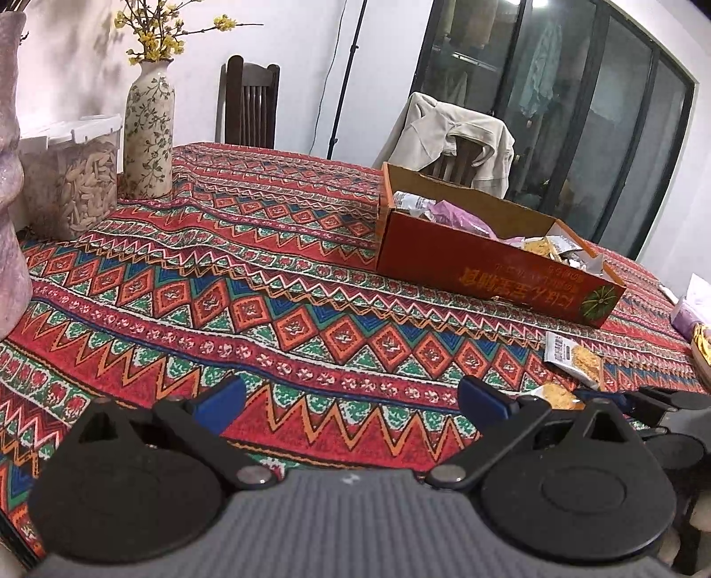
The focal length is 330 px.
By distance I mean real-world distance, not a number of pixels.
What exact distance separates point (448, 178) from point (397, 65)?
0.844 meters

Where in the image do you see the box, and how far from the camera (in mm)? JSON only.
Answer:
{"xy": [489, 266], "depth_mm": 316}

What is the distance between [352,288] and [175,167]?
39.1cm

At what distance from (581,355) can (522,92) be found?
98.08 inches

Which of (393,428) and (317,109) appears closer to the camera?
(393,428)

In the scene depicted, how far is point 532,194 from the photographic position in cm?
212.5

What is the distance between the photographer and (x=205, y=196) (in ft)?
1.334

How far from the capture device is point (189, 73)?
525mm

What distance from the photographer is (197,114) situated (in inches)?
24.95

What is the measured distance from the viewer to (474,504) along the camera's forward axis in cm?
5.0

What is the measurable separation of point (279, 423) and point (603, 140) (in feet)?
8.858

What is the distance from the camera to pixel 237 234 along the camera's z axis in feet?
1.125

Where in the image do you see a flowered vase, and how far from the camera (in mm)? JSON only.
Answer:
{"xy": [148, 133], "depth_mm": 324}

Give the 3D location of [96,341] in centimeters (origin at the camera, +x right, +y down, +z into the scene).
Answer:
(-18.1, 3.2, 18.2)

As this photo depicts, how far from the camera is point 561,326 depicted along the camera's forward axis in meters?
0.336

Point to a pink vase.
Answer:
[9,200]

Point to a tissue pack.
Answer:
(693, 306)

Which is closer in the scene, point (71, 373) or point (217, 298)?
point (71, 373)

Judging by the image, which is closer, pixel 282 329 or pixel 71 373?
pixel 71 373

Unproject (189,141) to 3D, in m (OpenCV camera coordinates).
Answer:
(-0.380, -0.361, 0.647)

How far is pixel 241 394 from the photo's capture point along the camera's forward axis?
0.124 m
